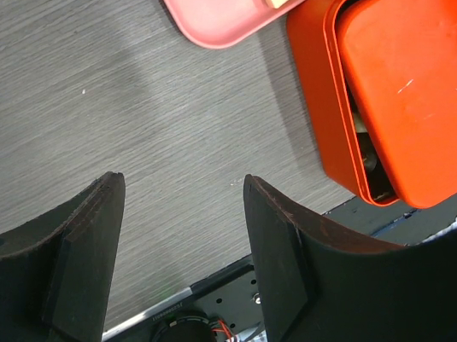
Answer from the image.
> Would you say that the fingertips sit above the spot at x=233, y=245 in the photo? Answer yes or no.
Yes.
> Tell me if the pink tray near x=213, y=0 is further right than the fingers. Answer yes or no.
yes
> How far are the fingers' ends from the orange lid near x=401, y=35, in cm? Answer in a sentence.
From the end effector fingertips to the orange lid near x=401, y=35 it is 18.9 centimeters.
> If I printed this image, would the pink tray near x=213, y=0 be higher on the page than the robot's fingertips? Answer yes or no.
Yes.
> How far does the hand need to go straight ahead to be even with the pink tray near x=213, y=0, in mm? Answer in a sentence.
Measured along the approach axis, the fingertips are short of the pink tray near x=213, y=0 by 163 millimeters.
